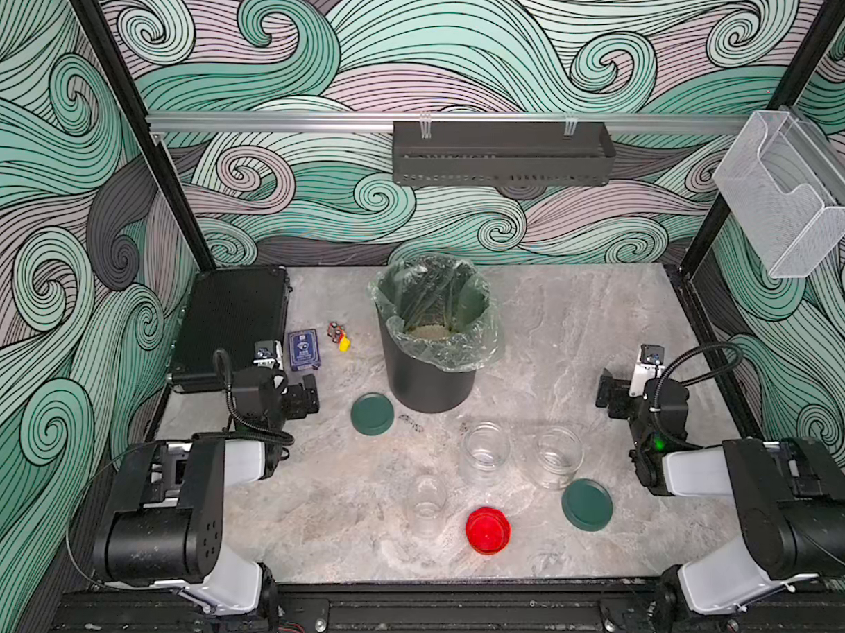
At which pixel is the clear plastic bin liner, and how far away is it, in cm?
(440, 312), 100.9 cm
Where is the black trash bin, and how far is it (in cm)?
(417, 383), 96.0 cm
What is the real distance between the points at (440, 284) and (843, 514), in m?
0.633
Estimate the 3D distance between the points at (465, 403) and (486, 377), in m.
0.078
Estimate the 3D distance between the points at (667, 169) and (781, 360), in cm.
44.3
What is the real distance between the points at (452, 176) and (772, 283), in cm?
66.8
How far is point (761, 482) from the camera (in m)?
0.486
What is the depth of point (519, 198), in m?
1.138
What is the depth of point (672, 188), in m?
1.118
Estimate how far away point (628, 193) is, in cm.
112.2
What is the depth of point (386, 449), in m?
0.938
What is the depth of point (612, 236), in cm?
122.1
